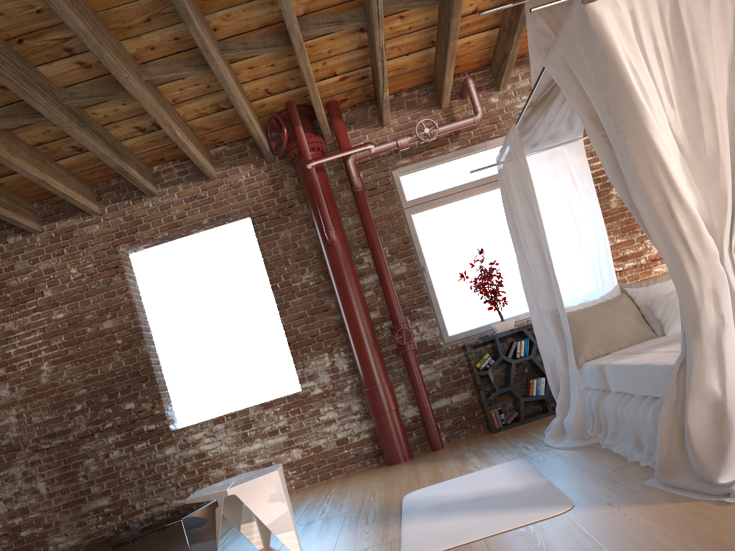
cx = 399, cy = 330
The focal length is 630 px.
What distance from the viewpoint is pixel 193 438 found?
599 centimetres

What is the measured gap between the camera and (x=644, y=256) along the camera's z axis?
19.9 ft

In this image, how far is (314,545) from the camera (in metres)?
3.66

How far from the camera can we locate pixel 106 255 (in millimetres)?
6078

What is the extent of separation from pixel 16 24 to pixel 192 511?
3.12m

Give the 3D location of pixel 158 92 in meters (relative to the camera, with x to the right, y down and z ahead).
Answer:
(-1.85, -1.83, 4.87)

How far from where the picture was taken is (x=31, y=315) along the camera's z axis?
238 inches

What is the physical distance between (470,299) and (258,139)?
2.45m

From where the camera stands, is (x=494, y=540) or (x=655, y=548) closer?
(x=655, y=548)

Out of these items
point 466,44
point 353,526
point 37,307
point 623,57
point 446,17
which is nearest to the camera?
point 623,57

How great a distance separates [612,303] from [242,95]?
130 inches

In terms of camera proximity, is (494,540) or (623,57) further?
(494,540)

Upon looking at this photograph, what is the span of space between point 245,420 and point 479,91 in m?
3.88

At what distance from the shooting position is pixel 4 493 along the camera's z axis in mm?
5963

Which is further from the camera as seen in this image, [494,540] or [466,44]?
[466,44]

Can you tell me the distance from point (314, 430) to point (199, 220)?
2308 mm

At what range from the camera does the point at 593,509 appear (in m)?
2.78

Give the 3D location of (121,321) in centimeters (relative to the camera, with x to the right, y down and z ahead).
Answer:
(-265, -9, 604)

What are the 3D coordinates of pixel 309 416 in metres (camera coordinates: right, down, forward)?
(-0.85, 0.82, 5.99)

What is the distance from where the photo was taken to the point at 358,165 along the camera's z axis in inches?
241

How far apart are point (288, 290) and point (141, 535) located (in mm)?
3522

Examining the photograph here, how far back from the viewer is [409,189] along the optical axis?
6.20 metres

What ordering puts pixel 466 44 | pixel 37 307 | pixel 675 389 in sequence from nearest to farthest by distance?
pixel 675 389 → pixel 466 44 → pixel 37 307
